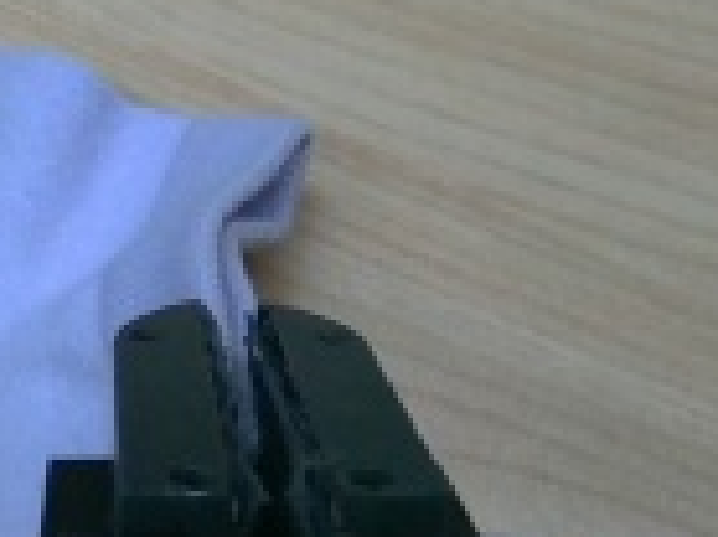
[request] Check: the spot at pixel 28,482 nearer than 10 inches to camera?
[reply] Yep
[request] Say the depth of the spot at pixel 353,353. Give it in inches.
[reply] 3.9 inches from the camera.
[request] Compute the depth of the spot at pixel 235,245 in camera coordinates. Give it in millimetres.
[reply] It's roughly 133 millimetres from the lens.
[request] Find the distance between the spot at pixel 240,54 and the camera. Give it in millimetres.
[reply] It's about 171 millimetres away.
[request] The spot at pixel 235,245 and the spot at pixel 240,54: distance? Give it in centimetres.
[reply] approx 4.8 centimetres
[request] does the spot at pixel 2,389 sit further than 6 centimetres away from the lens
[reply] Yep
